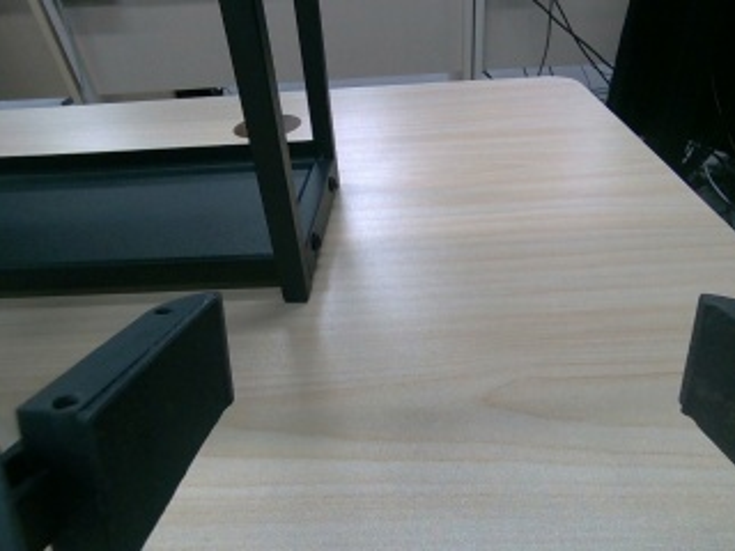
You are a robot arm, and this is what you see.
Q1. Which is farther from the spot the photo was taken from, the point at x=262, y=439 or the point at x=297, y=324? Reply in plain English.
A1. When the point at x=262, y=439 and the point at x=297, y=324 are compared by camera distance, the farther is the point at x=297, y=324.

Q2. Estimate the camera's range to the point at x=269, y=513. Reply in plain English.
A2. The point at x=269, y=513 lies at roughly 105 mm from the camera.

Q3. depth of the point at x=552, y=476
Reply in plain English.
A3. In this image, the depth of the point at x=552, y=476 is roughly 104 mm.

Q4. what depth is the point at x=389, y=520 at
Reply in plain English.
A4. In this image, the depth of the point at x=389, y=520 is roughly 101 mm.

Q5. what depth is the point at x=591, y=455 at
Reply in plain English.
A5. The camera depth at the point at x=591, y=455 is 107 mm.

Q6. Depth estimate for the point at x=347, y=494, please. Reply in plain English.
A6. The depth of the point at x=347, y=494 is 107 mm.

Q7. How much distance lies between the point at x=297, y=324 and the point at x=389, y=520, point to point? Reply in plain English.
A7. distance from the point at x=297, y=324 to the point at x=389, y=520 is roughly 68 mm

